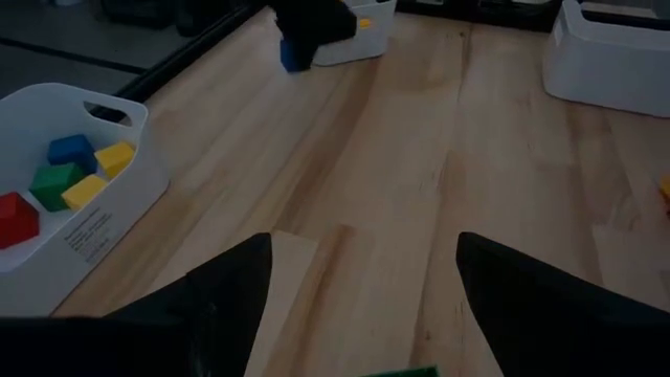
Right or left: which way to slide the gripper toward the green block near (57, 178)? left
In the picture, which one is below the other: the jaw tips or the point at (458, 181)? the jaw tips
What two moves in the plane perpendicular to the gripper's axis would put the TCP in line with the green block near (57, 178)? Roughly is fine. 26 centimeters to the left and 3 centimeters down
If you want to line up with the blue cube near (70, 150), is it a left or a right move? left
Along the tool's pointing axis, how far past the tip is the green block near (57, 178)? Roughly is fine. about 18 centimeters
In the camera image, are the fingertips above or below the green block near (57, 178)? below
